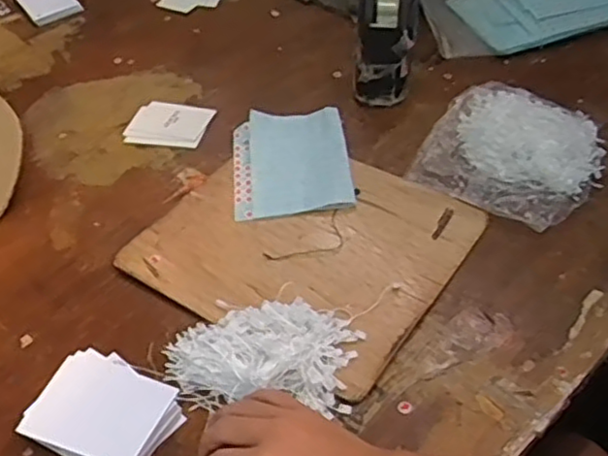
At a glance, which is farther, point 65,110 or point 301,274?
point 65,110

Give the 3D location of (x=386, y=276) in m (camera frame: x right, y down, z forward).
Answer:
(0.076, 0.044, 0.617)

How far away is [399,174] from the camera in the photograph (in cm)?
72.3

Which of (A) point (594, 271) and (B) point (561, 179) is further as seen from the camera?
(B) point (561, 179)

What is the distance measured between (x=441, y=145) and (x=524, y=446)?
1.074 ft

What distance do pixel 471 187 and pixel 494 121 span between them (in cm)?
9.9

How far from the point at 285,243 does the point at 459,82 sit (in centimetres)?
32.9

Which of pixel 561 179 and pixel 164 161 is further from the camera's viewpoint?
pixel 164 161

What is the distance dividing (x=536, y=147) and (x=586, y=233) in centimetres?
10.9

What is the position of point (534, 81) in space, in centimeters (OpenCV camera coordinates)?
(28.6, -18.1, 82.6)

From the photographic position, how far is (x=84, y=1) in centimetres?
103.3

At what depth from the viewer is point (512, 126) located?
706mm

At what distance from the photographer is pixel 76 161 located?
78.0cm

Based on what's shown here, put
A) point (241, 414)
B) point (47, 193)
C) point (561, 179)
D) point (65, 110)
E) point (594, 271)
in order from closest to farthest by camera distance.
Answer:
point (241, 414)
point (594, 271)
point (561, 179)
point (47, 193)
point (65, 110)

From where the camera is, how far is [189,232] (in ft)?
2.224

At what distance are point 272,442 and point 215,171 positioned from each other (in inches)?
14.40

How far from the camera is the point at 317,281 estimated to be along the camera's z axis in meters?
0.620

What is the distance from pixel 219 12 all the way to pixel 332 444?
0.720 meters

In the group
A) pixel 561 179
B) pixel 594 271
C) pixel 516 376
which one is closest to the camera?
pixel 516 376

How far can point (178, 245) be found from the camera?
0.666 meters

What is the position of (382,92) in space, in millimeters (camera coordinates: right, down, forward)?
(93, -159, 792)

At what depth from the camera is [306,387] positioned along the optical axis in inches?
21.14

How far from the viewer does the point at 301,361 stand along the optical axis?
1.788 feet
